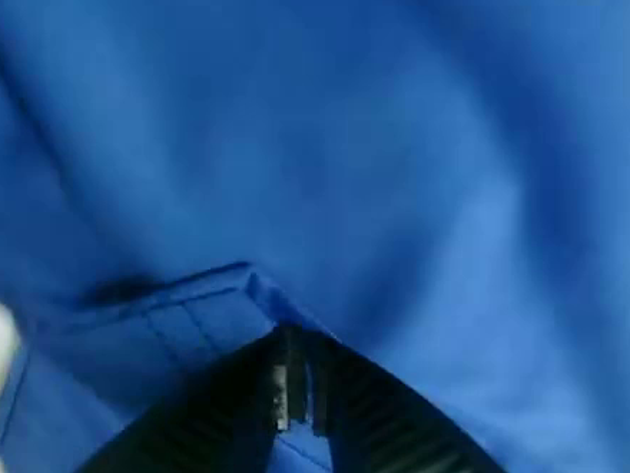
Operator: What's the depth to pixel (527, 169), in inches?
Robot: Approximately 4.6in
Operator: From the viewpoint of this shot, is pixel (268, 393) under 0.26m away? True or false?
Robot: True
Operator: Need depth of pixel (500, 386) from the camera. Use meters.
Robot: Approximately 0.135m
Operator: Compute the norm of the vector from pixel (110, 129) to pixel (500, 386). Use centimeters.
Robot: Approximately 9.3cm
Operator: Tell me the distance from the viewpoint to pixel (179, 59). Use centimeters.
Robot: Approximately 11.3cm
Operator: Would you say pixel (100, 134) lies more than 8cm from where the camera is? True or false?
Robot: True
